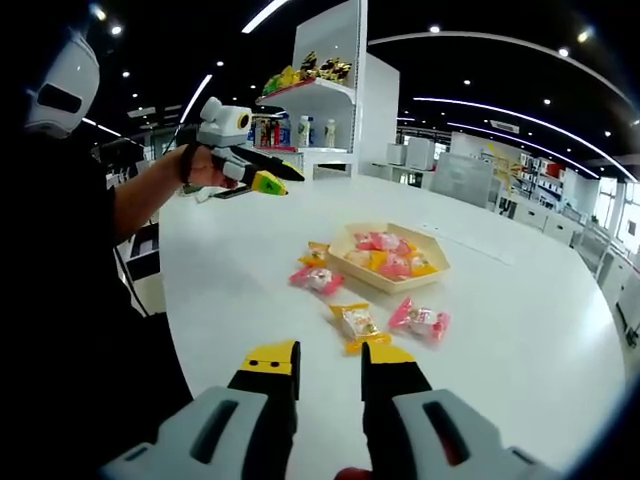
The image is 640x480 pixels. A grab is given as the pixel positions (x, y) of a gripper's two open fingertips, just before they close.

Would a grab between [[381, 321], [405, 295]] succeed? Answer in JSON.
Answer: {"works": false, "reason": "slips"}

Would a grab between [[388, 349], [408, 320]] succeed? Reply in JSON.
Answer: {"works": false, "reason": "finger_hits_object"}

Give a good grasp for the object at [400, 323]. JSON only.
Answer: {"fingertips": [[403, 344], [425, 306]]}

